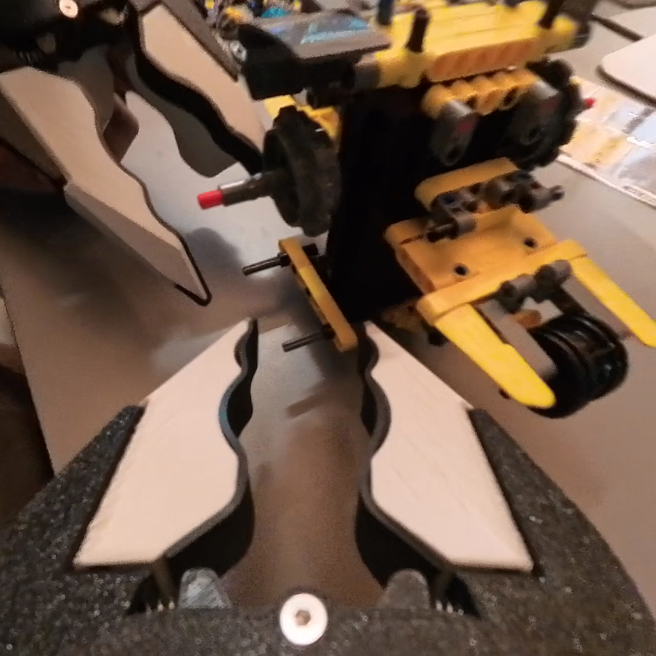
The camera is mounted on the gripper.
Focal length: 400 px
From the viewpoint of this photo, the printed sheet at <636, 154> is 32.2 cm away.
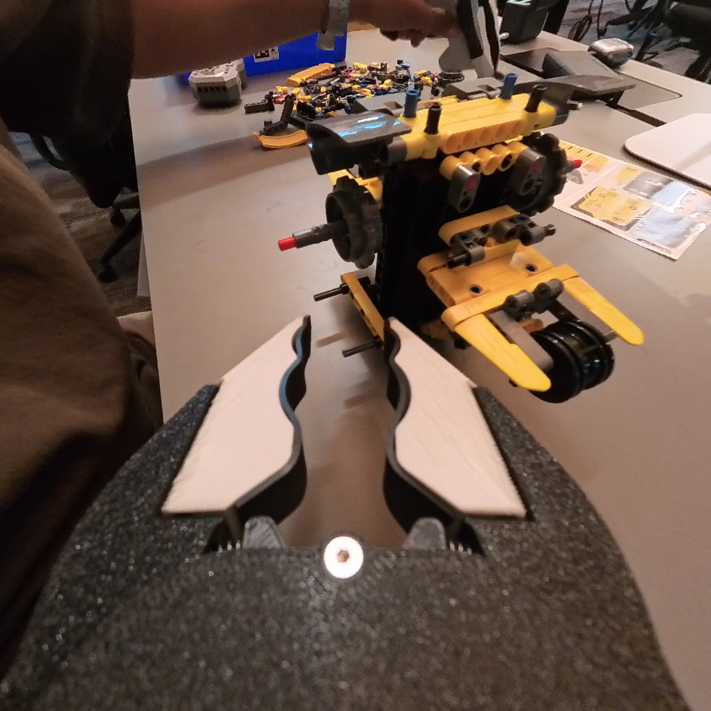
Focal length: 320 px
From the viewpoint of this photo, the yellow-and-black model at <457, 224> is 14.1 cm away.
